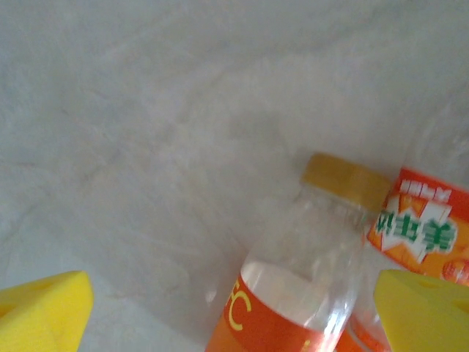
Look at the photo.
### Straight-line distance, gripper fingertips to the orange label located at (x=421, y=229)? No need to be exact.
88 mm.

